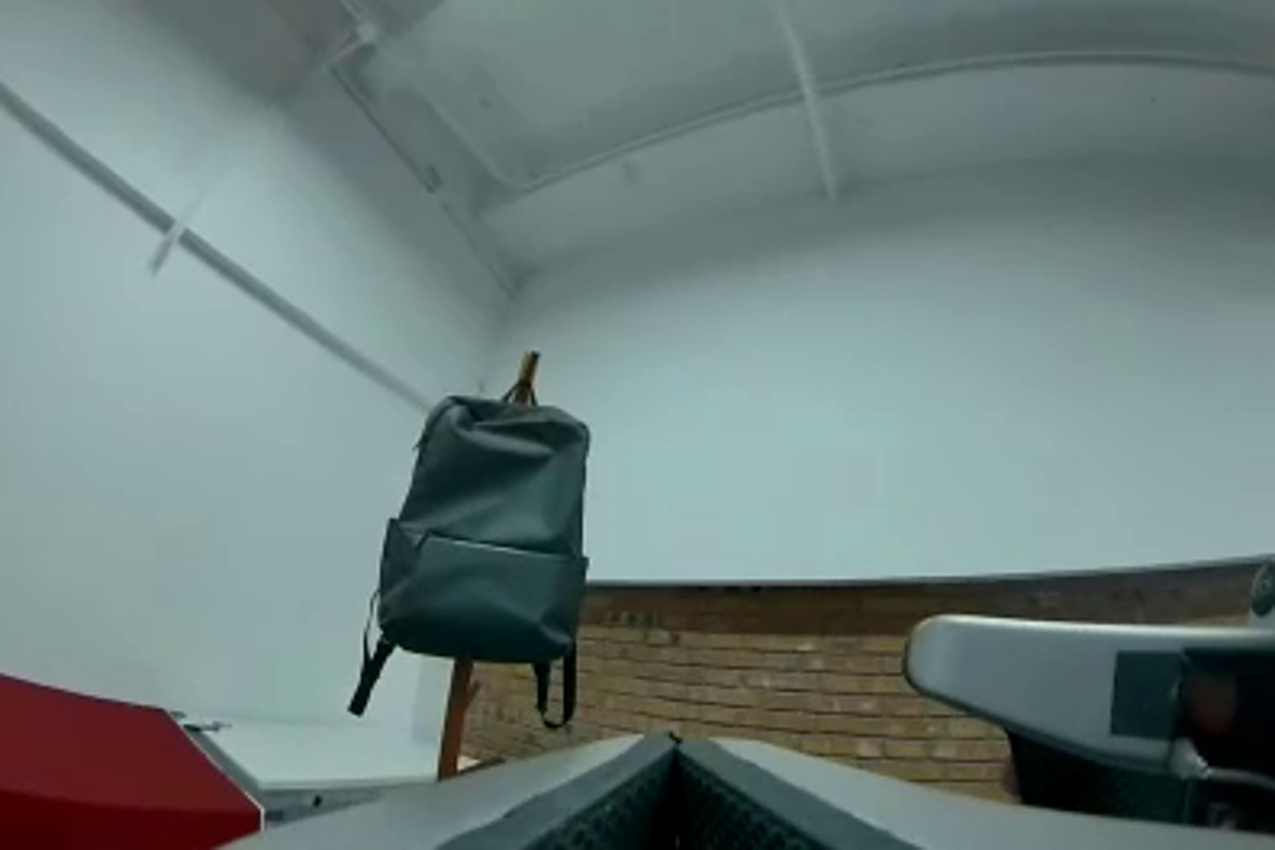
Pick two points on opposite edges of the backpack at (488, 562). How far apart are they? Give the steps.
True size ≈ 31.3 cm
Endpoints: (383, 542), (585, 582)
Apparent size = √((585 − 383)² + (582 − 542)²) = 206 px
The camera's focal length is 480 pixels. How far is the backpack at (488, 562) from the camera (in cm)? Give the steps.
Depth = focal length × true size / apparent size = 480 × 31.3 / 206 = 72.9 cm
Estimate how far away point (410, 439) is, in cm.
195.1
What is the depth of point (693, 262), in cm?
204.3
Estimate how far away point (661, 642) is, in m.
1.628
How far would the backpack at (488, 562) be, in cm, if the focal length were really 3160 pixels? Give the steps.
Depth = focal length × true size / apparent size = 3160 × 31.3 / 206 = 480.1 cm
